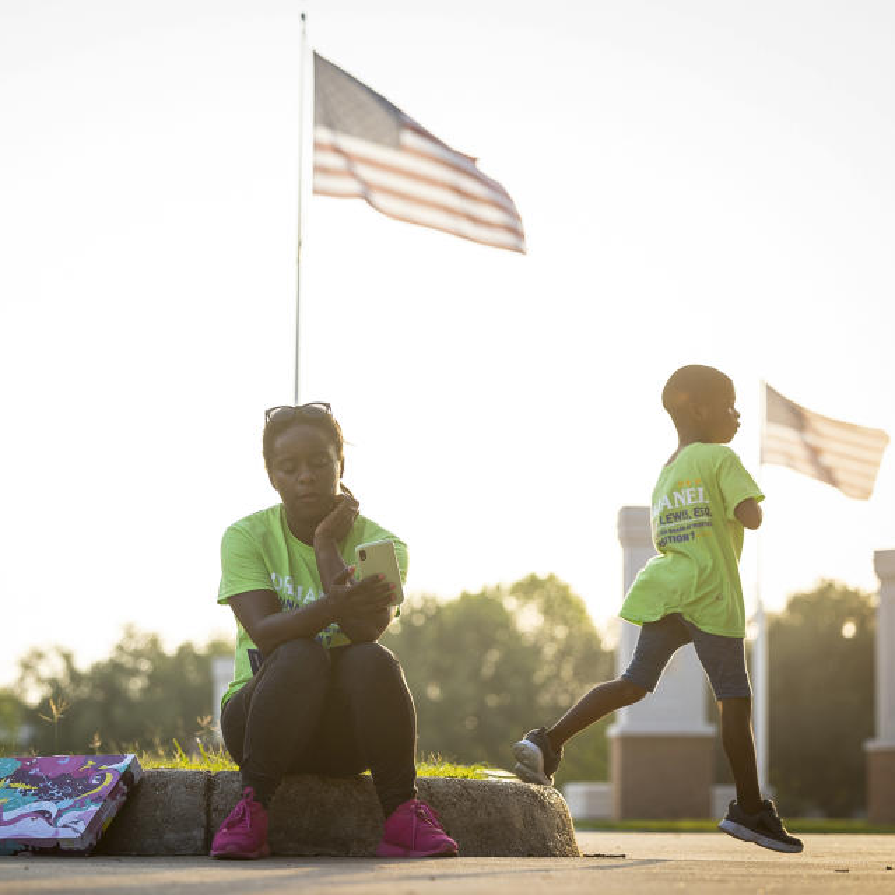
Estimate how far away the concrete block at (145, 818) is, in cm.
635.5
